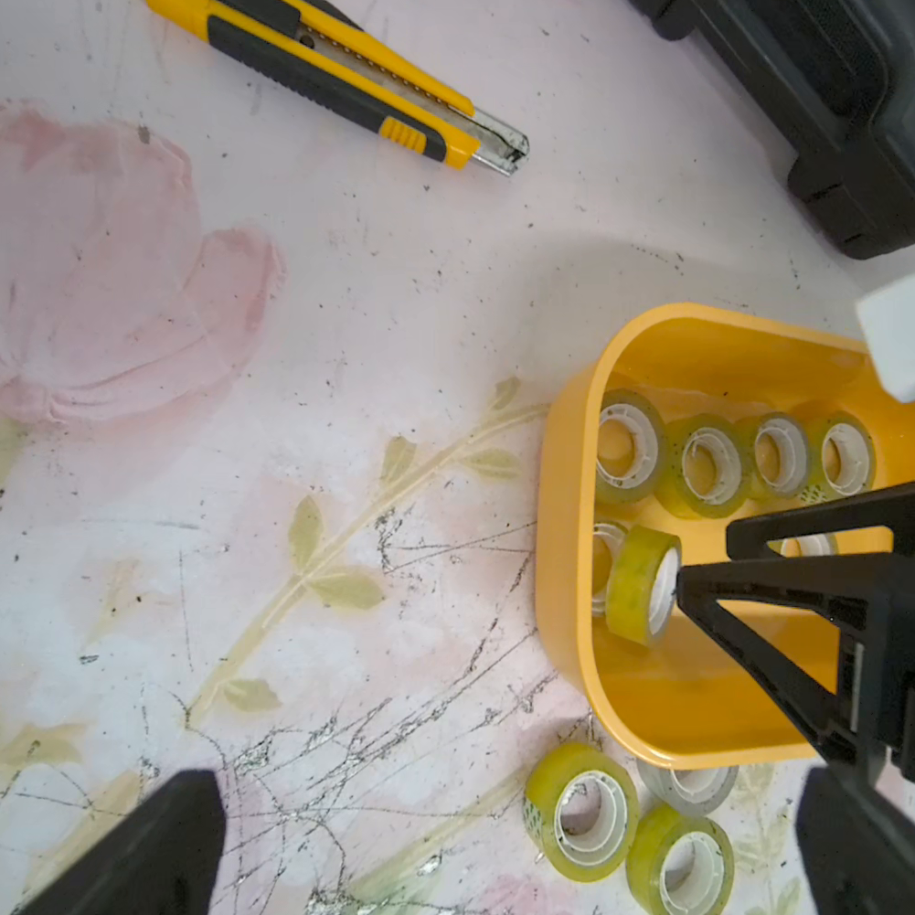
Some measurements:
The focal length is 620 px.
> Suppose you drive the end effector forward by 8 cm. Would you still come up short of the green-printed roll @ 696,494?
Yes
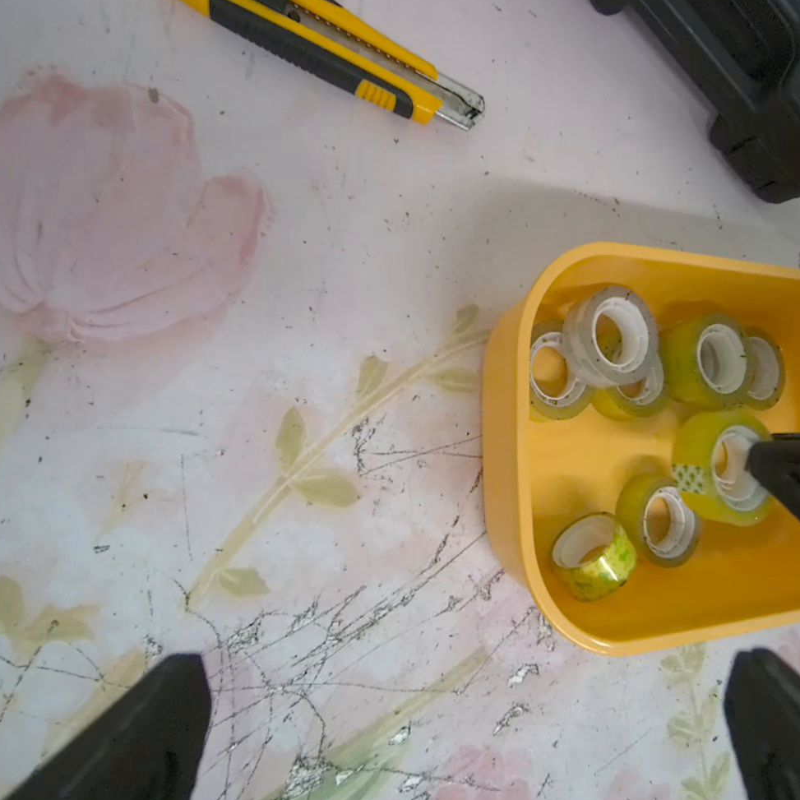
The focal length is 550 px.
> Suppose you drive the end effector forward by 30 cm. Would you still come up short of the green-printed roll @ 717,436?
No
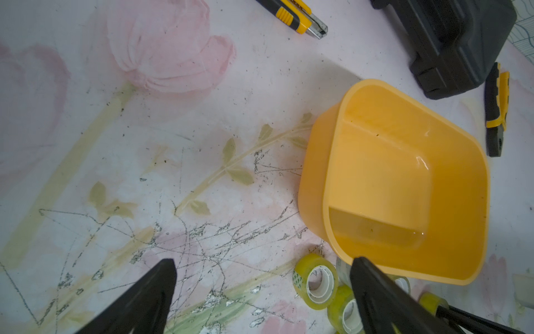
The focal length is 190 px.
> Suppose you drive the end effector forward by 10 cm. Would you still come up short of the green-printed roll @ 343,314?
No
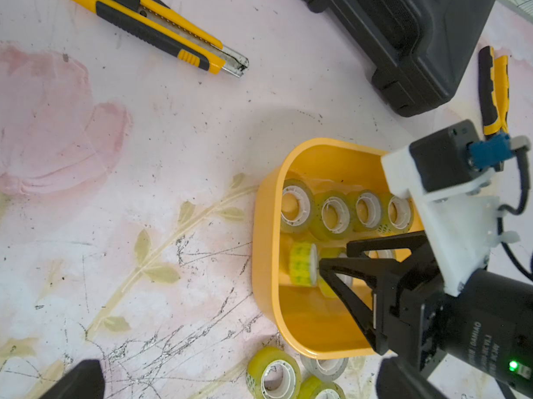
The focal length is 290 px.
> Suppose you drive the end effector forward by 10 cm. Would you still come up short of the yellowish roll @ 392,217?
Yes
